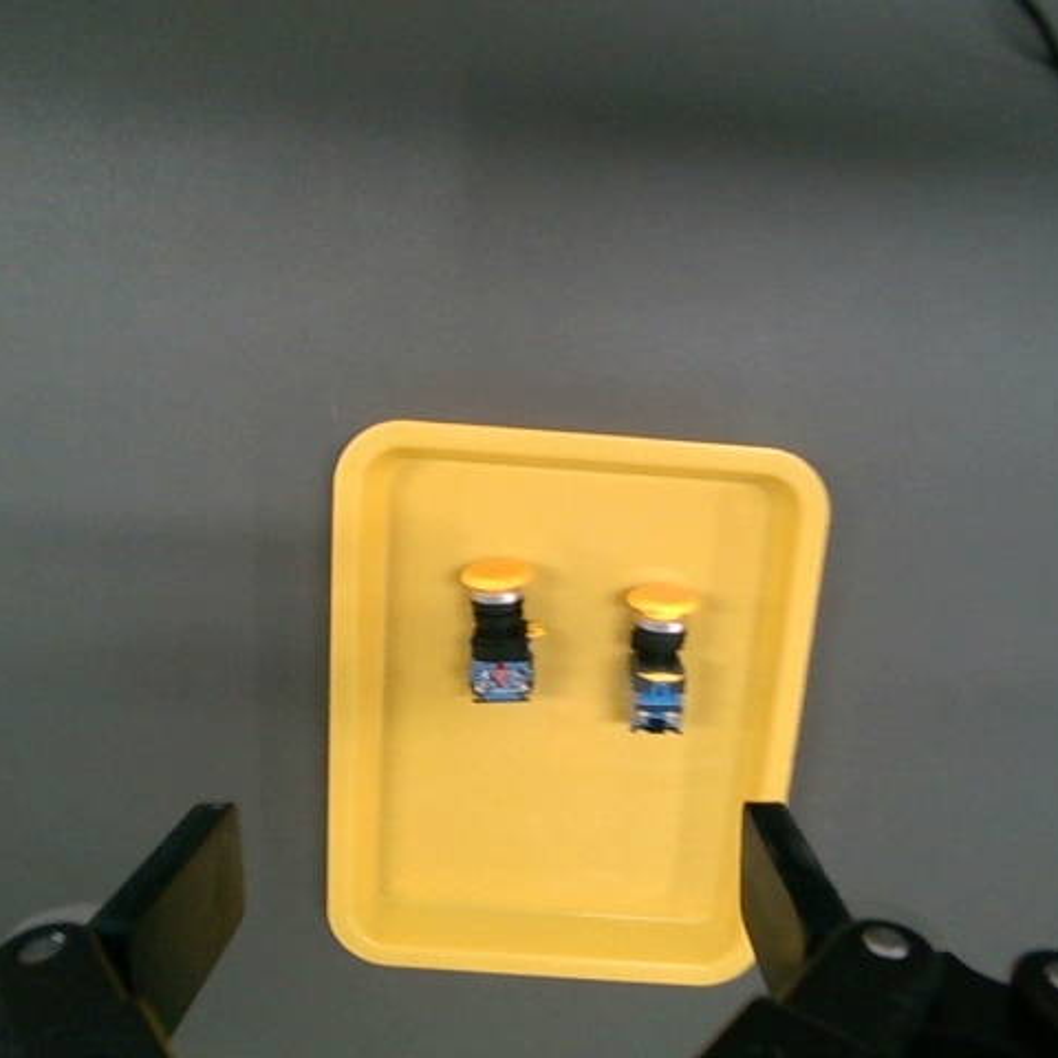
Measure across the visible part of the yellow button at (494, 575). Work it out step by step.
Actual span ≈ 4.0 cm
Edges: (461, 575), (532, 575)
Span in pixels = 532 − 461 = 71 px
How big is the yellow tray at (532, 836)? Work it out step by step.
Actual span ≈ 26.9 cm
Edges: (332, 688), (798, 721)
Span in pixels = √((798 − 332)² + (721 − 688)²) = 467 px
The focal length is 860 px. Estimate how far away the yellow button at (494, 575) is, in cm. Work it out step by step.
Distance from the camera = focal length × actual span ÷ span in pixels = 860 × 4.0 ÷ 71 = 48.5 cm
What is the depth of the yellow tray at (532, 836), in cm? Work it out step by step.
Distance from the camera = focal length × actual span ÷ span in pixels = 860 × 26.9 ÷ 467 = 49.5 cm
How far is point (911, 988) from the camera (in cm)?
9.5
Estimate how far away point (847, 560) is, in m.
0.49
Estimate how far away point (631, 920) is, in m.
0.55
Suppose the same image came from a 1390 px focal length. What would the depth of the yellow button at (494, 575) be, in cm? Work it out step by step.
Distance from the camera = focal length × actual span ÷ span in pixels = 1390 × 4.0 ÷ 71 = 78.3 cm
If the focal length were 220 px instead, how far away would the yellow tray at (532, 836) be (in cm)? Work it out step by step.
Distance from the camera = focal length × actual span ÷ span in pixels = 220 × 26.9 ÷ 467 = 12.7 cm
